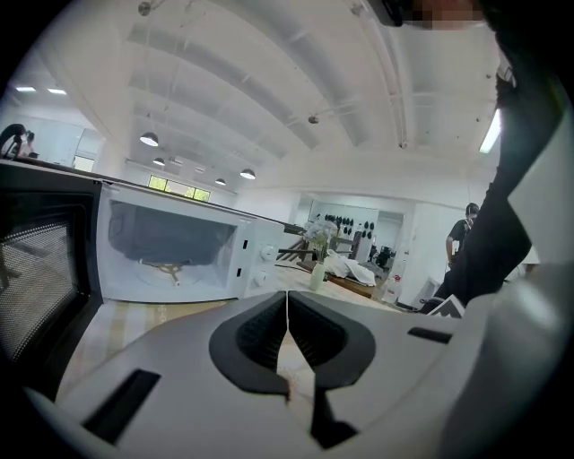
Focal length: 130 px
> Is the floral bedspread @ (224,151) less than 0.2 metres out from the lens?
This photo doesn't show any floral bedspread.
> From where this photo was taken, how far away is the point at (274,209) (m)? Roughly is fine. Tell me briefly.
Roughly 5.1 metres.
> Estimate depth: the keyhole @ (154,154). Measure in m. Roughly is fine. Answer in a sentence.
I'd need a view that shows the keyhole, and this one doesn't.
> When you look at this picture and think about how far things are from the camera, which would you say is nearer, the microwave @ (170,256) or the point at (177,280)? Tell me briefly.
The point at (177,280), by the look of it.
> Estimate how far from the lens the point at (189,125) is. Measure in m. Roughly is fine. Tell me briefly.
Looks like 3.2 metres.
